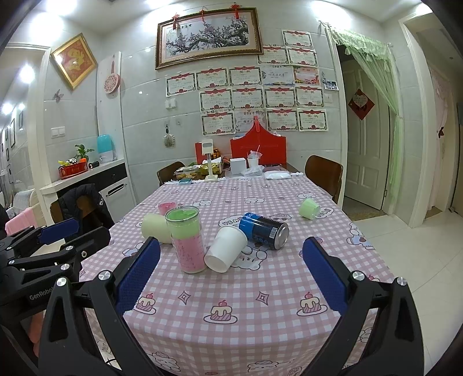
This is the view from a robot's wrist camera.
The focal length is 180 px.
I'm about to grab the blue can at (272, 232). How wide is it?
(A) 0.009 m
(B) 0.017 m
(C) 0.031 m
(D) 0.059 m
(D)
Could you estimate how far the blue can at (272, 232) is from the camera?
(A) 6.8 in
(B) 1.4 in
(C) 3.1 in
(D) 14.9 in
(D)
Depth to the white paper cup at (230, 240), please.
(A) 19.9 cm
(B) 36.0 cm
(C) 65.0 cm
(B)
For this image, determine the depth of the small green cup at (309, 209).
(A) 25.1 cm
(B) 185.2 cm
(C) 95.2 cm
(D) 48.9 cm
(D)
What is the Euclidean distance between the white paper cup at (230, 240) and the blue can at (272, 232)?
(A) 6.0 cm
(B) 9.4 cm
(B)
